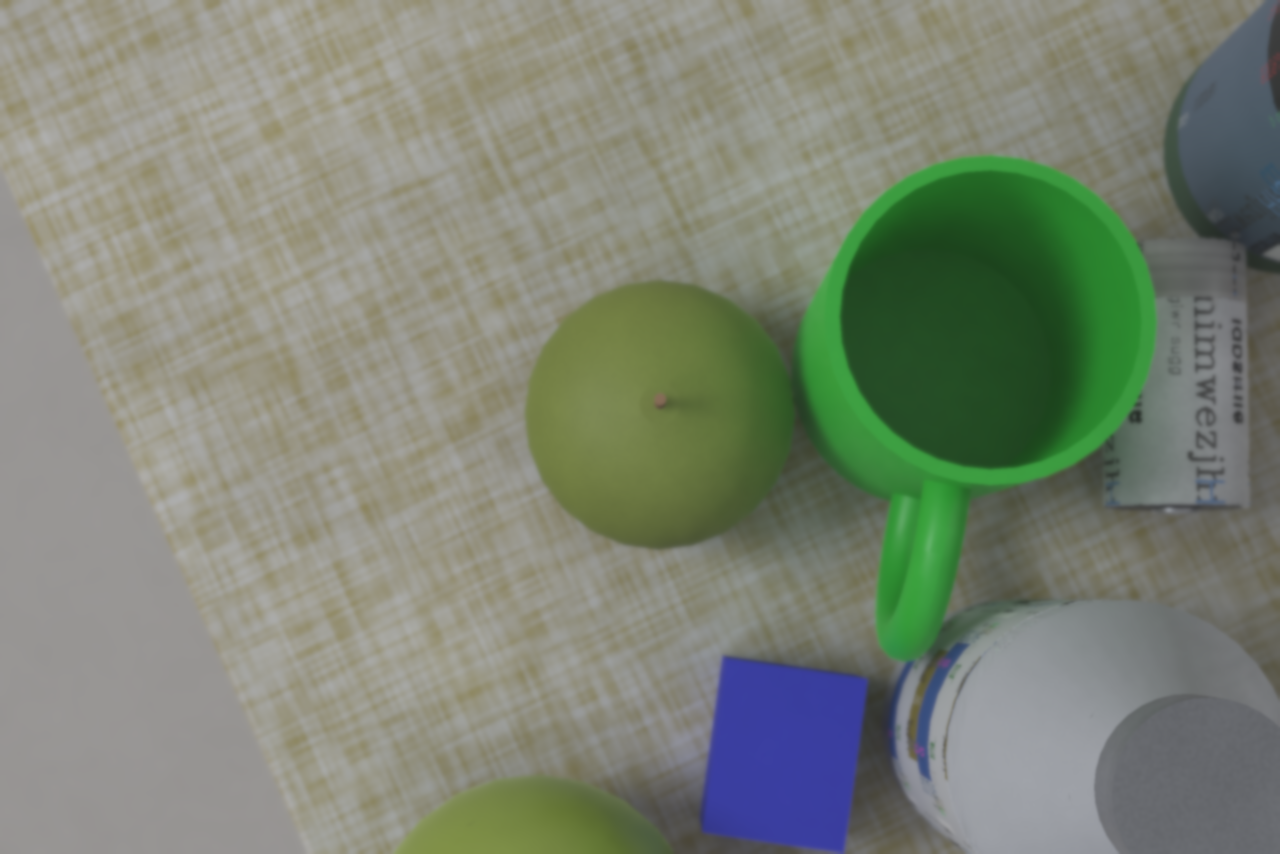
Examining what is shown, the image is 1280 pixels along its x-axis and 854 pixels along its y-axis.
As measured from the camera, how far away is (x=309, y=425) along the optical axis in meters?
0.509

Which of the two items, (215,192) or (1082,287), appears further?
(215,192)

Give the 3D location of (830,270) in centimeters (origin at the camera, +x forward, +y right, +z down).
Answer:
(41.9, 3.8, -3.1)

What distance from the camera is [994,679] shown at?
1.225ft

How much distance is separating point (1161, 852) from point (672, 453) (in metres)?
0.163

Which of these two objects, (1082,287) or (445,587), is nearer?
(1082,287)

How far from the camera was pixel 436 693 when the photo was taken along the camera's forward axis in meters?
0.503

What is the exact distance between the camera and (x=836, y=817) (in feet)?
1.543

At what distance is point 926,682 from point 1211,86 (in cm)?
15.0

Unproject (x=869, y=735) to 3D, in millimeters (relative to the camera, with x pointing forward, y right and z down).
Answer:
(502, 55, 74)

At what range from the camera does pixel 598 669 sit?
0.504 m

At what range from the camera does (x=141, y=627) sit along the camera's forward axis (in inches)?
44.36

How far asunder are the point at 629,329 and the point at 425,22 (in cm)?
11.0

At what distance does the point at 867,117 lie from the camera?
0.514m

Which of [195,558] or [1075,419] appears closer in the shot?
[1075,419]

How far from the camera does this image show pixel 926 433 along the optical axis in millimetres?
504

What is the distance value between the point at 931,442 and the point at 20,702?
0.752m

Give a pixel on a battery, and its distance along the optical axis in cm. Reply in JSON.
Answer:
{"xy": [1188, 388], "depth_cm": 47.5}
